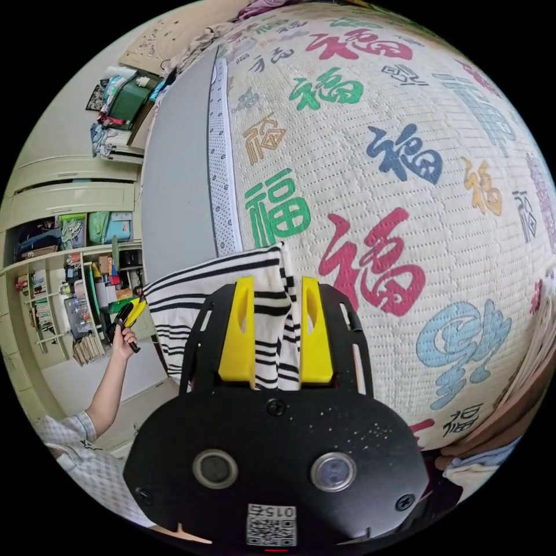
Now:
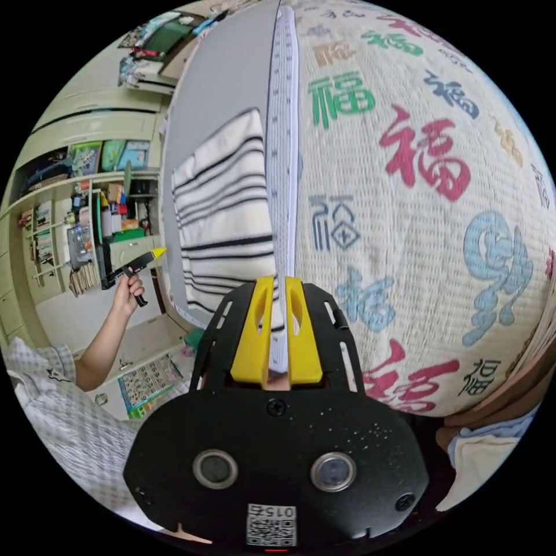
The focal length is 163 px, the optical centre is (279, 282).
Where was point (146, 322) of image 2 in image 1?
[153, 387]
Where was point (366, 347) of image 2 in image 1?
hidden
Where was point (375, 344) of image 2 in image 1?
hidden
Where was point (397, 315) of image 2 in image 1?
hidden
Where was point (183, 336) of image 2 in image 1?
hidden
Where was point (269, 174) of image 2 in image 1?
hidden
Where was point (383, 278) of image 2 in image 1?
hidden
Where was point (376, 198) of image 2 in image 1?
hidden
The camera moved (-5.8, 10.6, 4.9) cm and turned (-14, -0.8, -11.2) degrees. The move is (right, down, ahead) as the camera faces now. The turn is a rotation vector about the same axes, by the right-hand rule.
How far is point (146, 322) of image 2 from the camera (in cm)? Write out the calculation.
In image 1: (153, 387)
Lens distortion: too large to triangulate
Estimated depth ≈ 206.5 cm
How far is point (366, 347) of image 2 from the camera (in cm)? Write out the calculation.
In image 1: hidden, so can't triangulate
Estimated depth ≈ 20.6 cm
